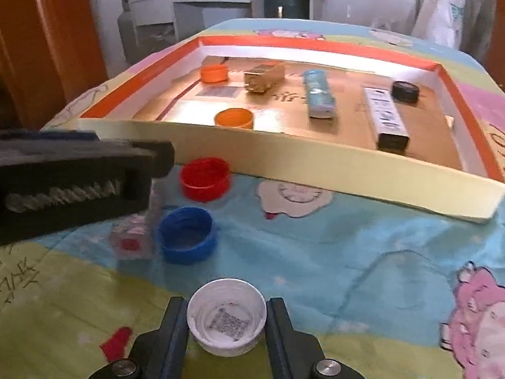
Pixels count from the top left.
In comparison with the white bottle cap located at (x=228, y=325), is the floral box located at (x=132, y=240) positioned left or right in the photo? left
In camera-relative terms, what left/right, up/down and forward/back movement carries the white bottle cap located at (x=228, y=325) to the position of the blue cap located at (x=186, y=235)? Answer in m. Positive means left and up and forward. +0.022, +0.032, +0.049
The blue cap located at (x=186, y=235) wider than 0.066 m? no
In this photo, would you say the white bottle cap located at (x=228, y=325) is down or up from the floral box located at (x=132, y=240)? down
